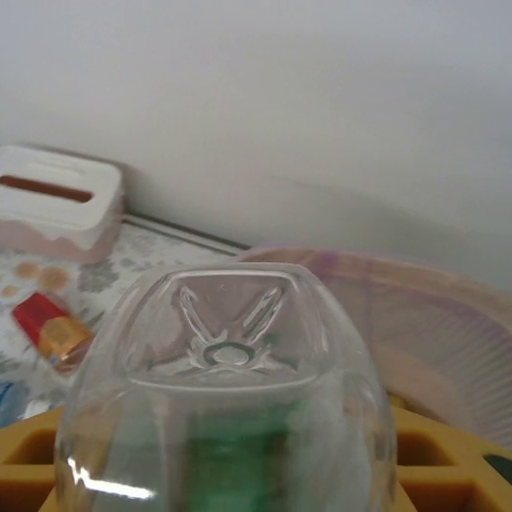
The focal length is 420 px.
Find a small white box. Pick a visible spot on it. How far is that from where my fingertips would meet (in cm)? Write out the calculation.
Where the fingertips would meet: at (229, 408), depth ≈ 9.4 cm
Small white box: at (47, 203), depth ≈ 55.1 cm
Ahead = object depth - fingertip depth = 55.1 - 9.4 = 45.7 cm
Right of the fingertips ≈ -23.7 cm
Down from the fingertips ≈ -10.2 cm
Total distance = √(ahead² + right² + down²) = √(45.7² + (-23.7)² + (-10.2)²) = 52.5 cm
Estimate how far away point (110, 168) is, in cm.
59.7
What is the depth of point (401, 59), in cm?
39.8
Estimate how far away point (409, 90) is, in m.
0.420
